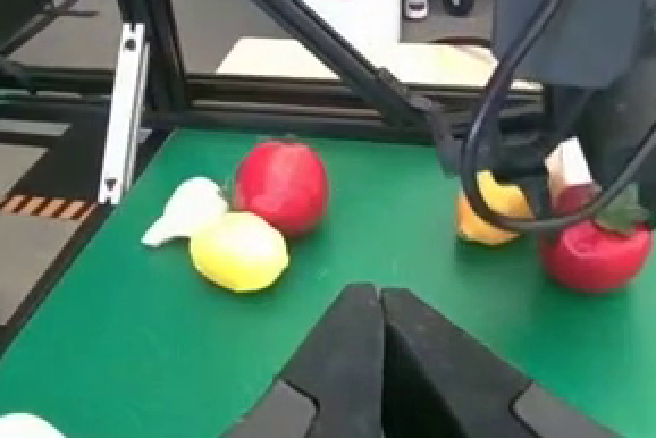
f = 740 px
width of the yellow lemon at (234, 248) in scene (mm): 55
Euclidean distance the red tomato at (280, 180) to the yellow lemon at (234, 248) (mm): 58
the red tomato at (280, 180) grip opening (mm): 65
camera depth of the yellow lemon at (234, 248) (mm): 480
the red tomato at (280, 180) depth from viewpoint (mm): 505
